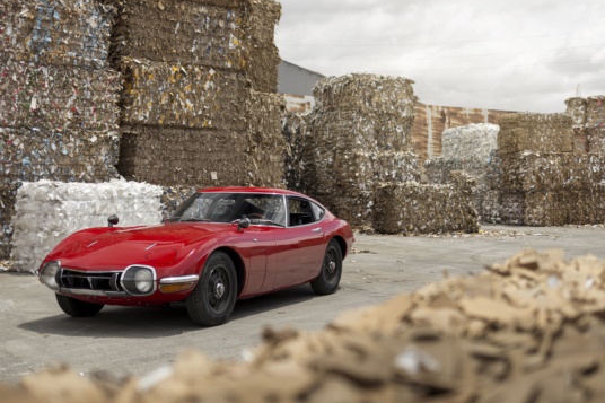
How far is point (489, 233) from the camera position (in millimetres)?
18455

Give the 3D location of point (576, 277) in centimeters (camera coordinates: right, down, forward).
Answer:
(126, 35, 320)

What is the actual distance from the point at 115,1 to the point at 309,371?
1063 cm

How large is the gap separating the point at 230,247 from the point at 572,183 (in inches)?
678

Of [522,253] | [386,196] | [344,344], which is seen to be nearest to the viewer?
[344,344]

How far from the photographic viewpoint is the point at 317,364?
1851 millimetres

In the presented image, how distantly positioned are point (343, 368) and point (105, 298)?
16.3 feet

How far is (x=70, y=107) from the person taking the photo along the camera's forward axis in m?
11.0

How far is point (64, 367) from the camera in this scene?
6.54 feet

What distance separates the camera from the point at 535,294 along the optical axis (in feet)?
9.51

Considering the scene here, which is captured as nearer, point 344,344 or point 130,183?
point 344,344

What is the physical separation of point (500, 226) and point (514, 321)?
19853 millimetres

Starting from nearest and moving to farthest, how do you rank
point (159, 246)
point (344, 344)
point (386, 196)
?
point (344, 344)
point (159, 246)
point (386, 196)

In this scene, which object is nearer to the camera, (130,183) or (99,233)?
(99,233)

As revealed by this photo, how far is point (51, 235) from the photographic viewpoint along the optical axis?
9893 mm

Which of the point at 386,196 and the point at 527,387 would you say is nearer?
the point at 527,387

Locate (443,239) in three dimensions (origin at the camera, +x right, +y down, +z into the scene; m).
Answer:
(3.24, 0.89, 16.11)

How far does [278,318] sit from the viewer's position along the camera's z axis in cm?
710

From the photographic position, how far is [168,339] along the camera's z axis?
6235 mm

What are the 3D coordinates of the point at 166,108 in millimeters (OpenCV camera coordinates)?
(-2222, -1519, 11664)

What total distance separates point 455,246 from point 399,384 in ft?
42.4

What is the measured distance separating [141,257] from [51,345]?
1022 mm

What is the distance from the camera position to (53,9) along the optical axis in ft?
35.5
